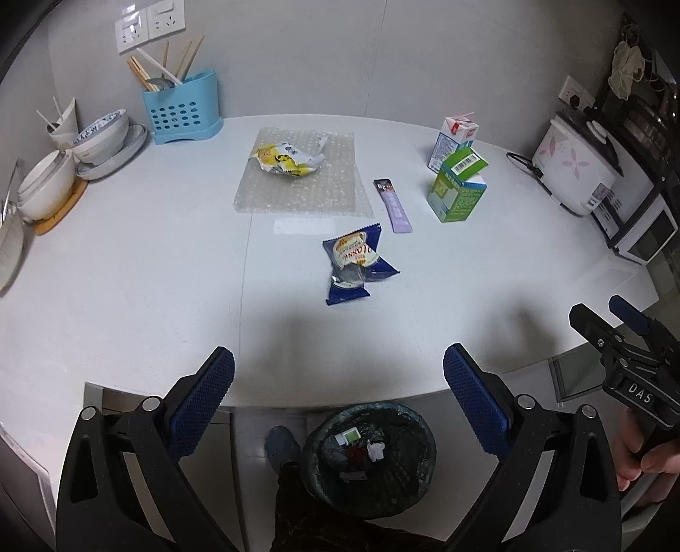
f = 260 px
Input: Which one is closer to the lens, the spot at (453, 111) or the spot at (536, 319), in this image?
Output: The spot at (536, 319).
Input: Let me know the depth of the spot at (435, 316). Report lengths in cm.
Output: 27.2cm.
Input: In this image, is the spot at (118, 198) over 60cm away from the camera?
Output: No.
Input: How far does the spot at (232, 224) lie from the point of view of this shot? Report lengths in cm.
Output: 30.8cm.
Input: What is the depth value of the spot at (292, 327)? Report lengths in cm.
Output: 24.9cm.
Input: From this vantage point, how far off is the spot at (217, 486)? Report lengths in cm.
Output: 58.4cm.
